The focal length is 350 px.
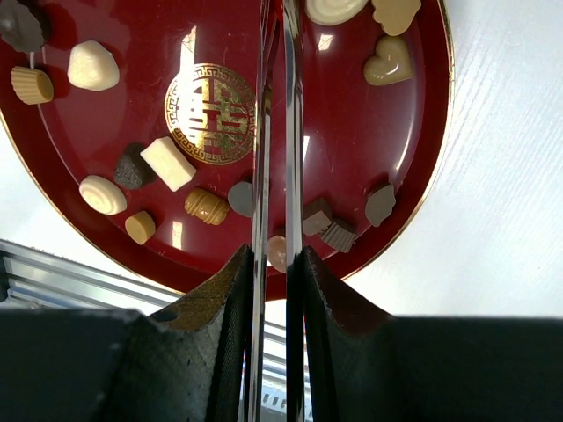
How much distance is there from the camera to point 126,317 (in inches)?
1.42

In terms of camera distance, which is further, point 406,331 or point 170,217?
point 170,217

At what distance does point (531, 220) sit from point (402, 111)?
0.404 ft

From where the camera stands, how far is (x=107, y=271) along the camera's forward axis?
0.338 metres

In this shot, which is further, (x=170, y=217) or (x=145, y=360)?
(x=170, y=217)

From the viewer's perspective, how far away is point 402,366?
0.123ft

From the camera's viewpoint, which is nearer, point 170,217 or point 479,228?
point 479,228

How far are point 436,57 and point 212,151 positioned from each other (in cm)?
15.6

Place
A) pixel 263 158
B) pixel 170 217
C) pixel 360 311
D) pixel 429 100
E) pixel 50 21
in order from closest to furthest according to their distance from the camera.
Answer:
1. pixel 360 311
2. pixel 263 158
3. pixel 429 100
4. pixel 50 21
5. pixel 170 217

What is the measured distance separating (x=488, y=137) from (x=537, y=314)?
16.0 centimetres

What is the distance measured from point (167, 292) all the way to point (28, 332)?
32.5 centimetres

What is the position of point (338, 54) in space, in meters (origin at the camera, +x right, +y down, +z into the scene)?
(0.034, -0.095, 0.207)

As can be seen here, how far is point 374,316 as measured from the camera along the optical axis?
76 millimetres

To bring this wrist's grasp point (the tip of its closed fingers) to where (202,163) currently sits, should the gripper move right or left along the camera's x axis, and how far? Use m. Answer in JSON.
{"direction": "left", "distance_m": 0.057}

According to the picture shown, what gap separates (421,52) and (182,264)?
0.247 meters

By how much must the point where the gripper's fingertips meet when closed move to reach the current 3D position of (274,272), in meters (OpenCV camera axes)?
(-0.005, 0.035, 0.145)

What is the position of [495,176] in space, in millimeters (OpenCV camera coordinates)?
(143, -23, 229)

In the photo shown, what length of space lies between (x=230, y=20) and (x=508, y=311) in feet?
0.989

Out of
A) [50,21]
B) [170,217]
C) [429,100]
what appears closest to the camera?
[429,100]

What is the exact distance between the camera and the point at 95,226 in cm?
29.1

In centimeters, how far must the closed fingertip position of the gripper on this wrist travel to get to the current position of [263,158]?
4.1

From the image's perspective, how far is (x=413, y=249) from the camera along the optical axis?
266mm

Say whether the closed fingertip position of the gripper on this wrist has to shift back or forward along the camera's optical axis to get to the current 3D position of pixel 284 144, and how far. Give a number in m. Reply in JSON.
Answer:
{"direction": "forward", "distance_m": 0.093}

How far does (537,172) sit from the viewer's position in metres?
0.223

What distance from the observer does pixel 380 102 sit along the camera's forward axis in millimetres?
216

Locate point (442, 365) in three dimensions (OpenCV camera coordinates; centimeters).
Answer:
(1.5, 1.4, 3.1)

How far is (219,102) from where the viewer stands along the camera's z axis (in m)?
0.234
